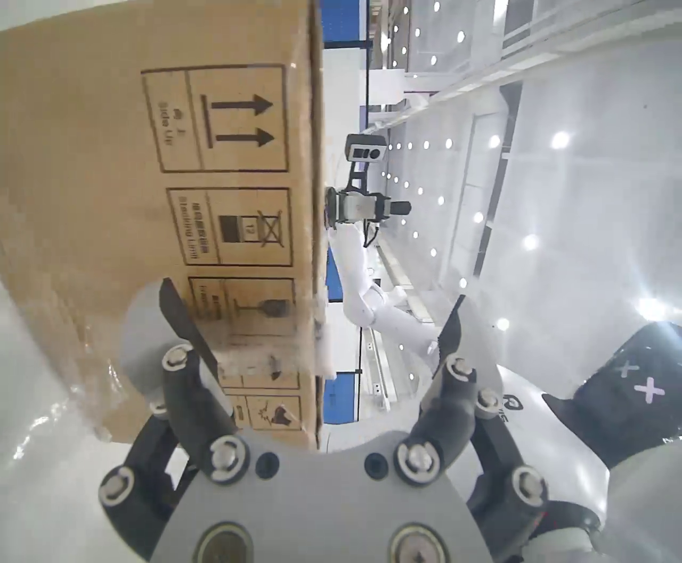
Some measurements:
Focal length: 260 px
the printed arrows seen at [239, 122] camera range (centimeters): 8.4
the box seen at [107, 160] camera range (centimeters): 8.8
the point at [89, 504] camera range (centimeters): 15.1
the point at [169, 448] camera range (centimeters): 8.0
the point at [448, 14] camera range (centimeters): 446.1
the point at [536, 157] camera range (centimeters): 381.5
